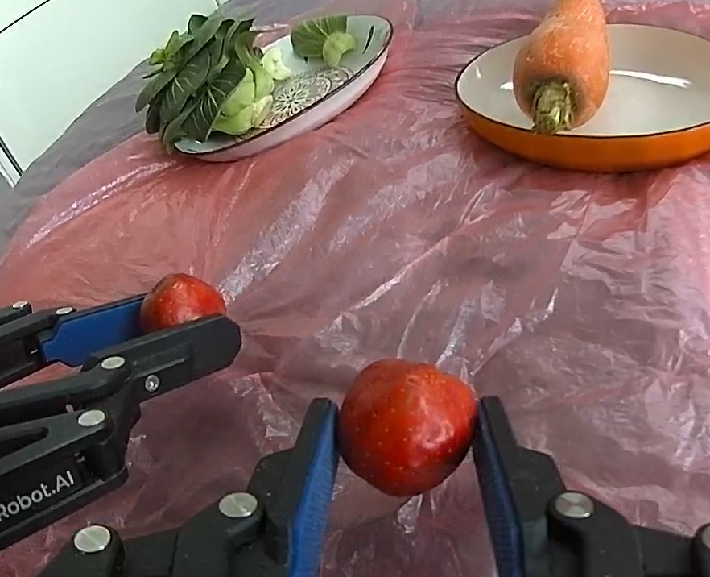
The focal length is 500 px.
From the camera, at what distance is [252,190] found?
0.267 meters

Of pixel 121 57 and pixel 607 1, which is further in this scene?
pixel 121 57

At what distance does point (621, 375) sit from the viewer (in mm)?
125

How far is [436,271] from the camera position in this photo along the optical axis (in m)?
0.183

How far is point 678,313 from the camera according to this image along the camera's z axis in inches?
5.15

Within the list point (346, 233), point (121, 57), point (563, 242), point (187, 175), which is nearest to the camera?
point (563, 242)

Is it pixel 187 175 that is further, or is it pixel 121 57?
pixel 121 57

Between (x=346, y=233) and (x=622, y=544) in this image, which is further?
(x=346, y=233)

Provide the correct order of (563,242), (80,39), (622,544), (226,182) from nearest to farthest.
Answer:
(622,544) < (563,242) < (226,182) < (80,39)

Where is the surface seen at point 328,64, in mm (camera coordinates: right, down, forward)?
(-26, -191, 397)

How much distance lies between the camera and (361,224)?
8.62 inches

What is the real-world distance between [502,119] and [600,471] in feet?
0.574

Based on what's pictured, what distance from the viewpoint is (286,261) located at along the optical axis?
0.715ft

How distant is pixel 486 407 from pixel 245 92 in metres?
0.295

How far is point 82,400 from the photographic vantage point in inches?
4.33

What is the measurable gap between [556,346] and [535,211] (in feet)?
0.220

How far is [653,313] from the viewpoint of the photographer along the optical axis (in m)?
0.134

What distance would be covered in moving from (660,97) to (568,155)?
0.077 m

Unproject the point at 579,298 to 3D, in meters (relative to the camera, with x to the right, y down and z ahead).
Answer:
(0.072, 0.003, 0.149)

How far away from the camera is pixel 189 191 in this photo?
29.3 centimetres

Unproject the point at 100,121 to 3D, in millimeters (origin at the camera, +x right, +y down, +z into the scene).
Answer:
(-303, -192, 505)

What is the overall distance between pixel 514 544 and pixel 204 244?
0.214 metres

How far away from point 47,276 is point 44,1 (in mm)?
883
